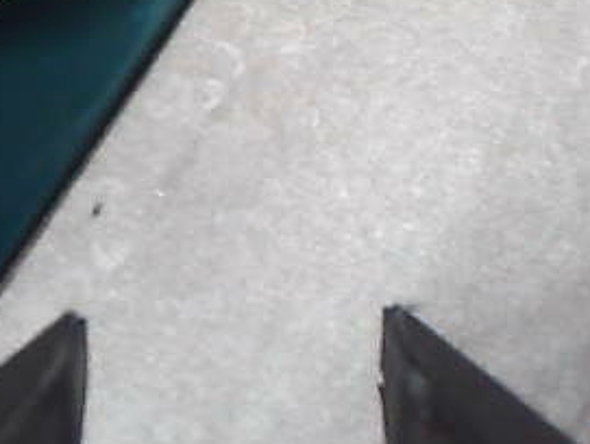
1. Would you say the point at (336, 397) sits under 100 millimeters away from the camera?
no
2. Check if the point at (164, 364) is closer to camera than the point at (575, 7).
yes
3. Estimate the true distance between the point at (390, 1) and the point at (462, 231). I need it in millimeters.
roughly 73 millimeters
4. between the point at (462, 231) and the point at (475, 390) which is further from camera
The point at (462, 231), by depth.
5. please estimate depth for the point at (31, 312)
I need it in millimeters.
Somewhere near 252 millimeters.
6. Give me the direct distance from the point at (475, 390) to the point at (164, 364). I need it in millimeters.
My estimate is 154 millimeters.
